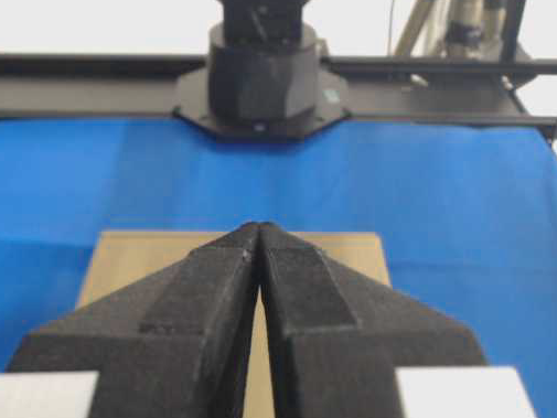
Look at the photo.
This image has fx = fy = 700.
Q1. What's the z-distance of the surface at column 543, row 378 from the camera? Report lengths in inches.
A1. Somewhere near 19.7 inches.

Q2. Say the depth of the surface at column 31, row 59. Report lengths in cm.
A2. It's 96.6 centimeters away.

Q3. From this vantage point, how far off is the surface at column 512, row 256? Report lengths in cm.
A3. Around 62.9 centimeters.

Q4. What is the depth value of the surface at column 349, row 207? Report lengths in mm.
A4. About 692 millimeters from the camera.

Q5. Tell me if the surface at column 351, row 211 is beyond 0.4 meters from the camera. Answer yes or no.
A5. yes

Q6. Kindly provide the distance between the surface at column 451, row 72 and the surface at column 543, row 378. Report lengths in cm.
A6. Just about 58.9 centimeters.

